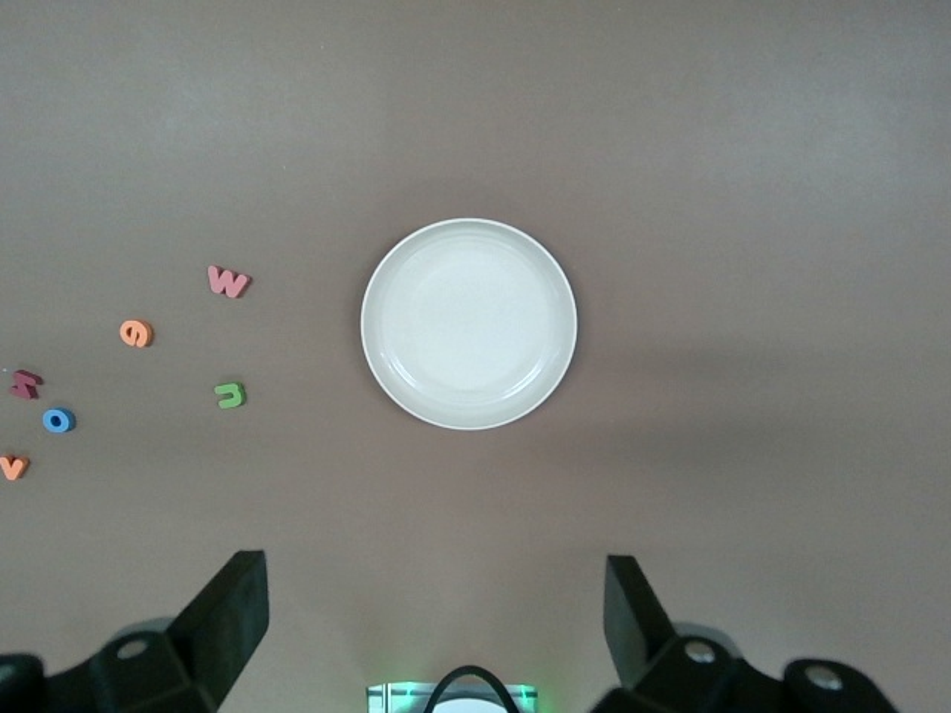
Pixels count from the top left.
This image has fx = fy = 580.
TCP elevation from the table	39.7 cm
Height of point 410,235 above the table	2.1 cm
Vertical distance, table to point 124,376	0.0 cm
